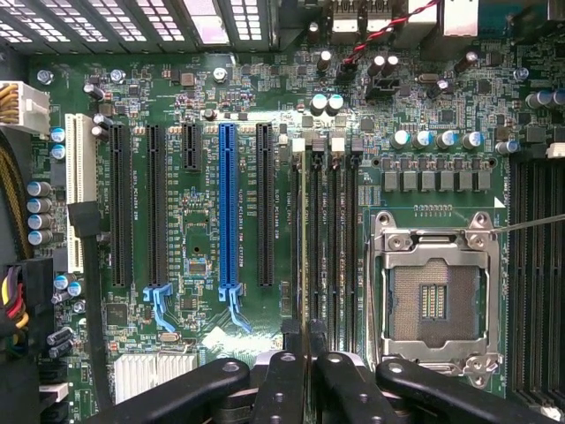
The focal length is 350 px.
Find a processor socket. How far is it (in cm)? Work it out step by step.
Pixel: (434, 274)
Endpoints: (378, 300), (498, 297)
Apparent size = √((498 - 378)² + (300 - 297)²) = 120 px
Real size ≈ 6.9 cm
Depth = focal length × real size / apparent size = 350 × 6.9 / 120 = 20.1 cm
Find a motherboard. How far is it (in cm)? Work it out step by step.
Pixel: (269, 189)
Endpoints: (37, 238), (508, 220)
Apparent size = √((508 - 37)² + (238 - 220)²) = 471 px
Real size ≈ 26.7 cm
Depth = focal length × real size / apparent size = 350 × 26.7 / 471 = 19.8 cm
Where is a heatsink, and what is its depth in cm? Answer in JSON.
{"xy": [138, 373], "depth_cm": 19.3}
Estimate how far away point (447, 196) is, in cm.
19.8
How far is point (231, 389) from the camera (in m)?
0.10
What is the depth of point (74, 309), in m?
0.20
